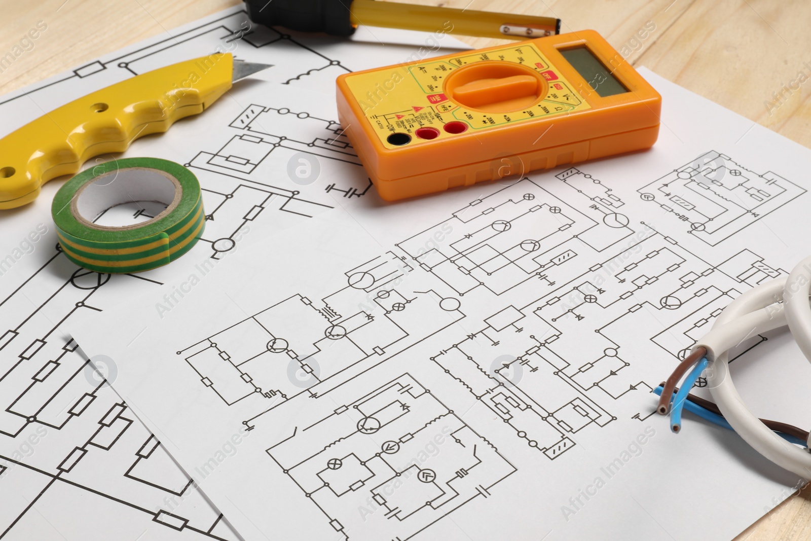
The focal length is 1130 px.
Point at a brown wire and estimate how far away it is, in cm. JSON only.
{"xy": [675, 379], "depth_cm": 35.1}
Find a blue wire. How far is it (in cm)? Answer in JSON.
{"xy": [685, 393], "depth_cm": 35.4}
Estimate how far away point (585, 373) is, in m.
0.377
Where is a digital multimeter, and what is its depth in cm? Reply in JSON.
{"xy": [495, 113], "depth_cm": 44.4}
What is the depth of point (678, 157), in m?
0.461
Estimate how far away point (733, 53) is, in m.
0.521
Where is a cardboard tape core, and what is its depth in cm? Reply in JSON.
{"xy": [125, 194], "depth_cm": 42.8}
